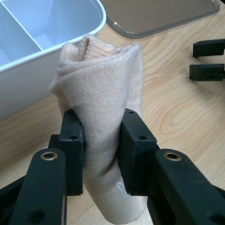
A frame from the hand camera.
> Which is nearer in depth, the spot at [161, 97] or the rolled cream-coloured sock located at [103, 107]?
the rolled cream-coloured sock located at [103, 107]
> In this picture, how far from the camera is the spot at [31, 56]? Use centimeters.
approximately 11.3cm
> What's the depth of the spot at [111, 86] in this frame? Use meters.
approximately 0.085m
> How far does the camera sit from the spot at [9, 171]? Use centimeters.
approximately 14.9cm
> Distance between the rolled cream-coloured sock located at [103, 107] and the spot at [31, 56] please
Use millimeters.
approximately 60mm
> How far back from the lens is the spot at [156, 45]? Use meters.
approximately 0.314m
